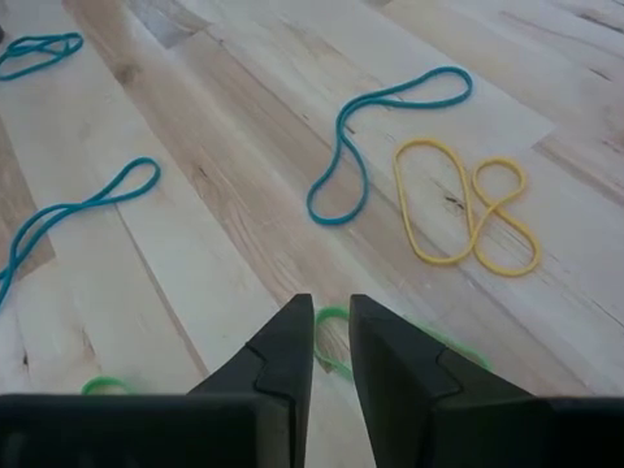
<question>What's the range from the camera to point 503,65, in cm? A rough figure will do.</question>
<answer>26</answer>
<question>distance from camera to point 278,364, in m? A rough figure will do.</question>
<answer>0.07</answer>
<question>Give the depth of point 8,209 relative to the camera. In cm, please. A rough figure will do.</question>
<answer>26</answer>
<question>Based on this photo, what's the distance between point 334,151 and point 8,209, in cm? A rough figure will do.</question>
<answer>21</answer>
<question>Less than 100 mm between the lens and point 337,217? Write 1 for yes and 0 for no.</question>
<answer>0</answer>
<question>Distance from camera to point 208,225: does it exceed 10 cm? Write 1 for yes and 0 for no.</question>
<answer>1</answer>
